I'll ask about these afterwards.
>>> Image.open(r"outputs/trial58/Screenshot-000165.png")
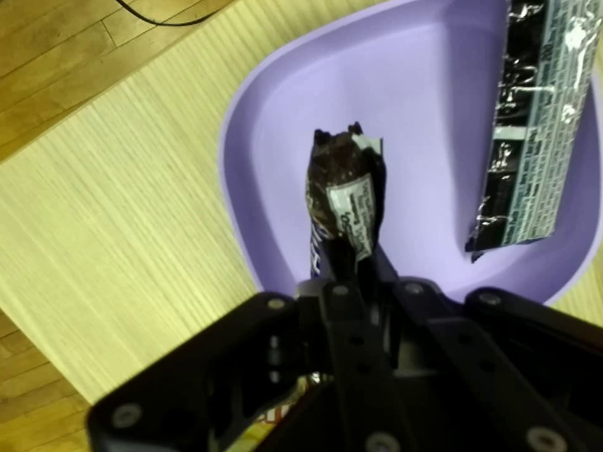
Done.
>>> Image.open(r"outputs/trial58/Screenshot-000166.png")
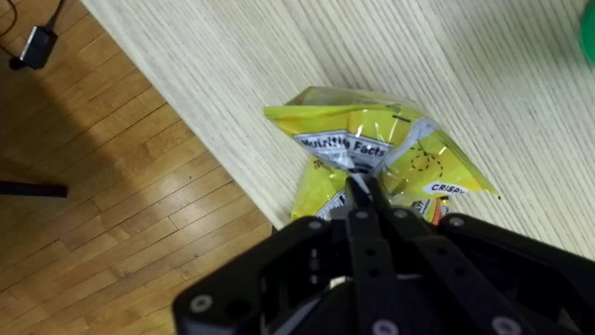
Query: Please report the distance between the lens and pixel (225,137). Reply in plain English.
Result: The distance between the lens and pixel (225,137) is 23.1 cm.
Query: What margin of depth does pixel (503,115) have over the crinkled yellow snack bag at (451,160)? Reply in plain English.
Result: Compared with the crinkled yellow snack bag at (451,160), pixel (503,115) is farther from the lens by 5.2 cm.
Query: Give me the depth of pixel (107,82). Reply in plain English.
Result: Pixel (107,82) appears at a camera distance of 94.8 cm.
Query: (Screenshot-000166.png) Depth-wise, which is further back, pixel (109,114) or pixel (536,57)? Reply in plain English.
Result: Out of pixel (109,114) and pixel (536,57), the one further from the camera is pixel (109,114).
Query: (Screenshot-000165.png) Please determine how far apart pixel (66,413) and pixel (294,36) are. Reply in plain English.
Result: The direct distance between pixel (66,413) and pixel (294,36) works out to 135.1 cm.
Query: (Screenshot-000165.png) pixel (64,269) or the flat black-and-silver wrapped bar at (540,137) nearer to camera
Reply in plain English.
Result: Of pixel (64,269) and the flat black-and-silver wrapped bar at (540,137), the camera is closer to the flat black-and-silver wrapped bar at (540,137).
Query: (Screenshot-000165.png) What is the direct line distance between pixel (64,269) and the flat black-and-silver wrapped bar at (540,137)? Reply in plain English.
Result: A string stretched from pixel (64,269) to the flat black-and-silver wrapped bar at (540,137) would measure 27.2 cm.
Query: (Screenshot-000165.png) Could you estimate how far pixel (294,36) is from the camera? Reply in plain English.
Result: Relative to the camera, pixel (294,36) sits at a depth of 23.2 cm.
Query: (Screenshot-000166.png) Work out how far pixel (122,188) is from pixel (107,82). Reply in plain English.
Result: A straight line from pixel (122,188) to pixel (107,82) would be 32.6 cm long.
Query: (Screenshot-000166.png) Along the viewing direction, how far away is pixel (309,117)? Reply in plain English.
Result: Pixel (309,117) has a depth from the camera of 16.3 cm.
